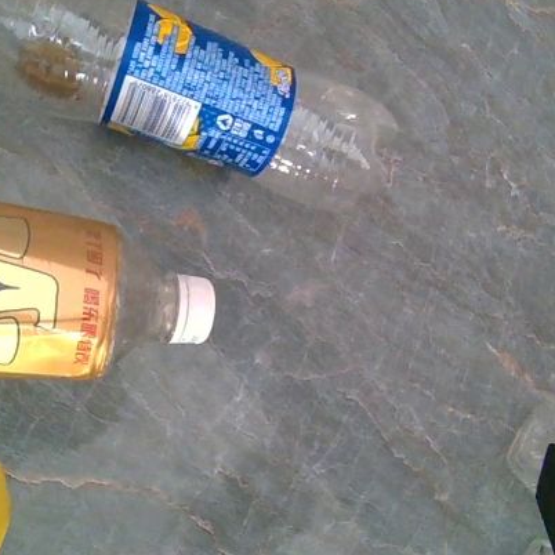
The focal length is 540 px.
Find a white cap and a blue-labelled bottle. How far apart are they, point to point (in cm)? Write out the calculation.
White cap: at (195, 320), depth ≈ 22.9 cm
Blue-labelled bottle: at (44, 28), depth ≈ 21.4 cm
Gap across the image ≈ 13.1 cm
Depth gap = 22.9 - 21.4 = 1.5 cm
Total distance = √(gap across the image² + depth gap²) = √(13.1² + 1.5²) = 13.2 cm
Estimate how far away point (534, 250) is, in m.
0.393
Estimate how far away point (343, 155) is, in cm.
26.3
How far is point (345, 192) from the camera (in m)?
0.278
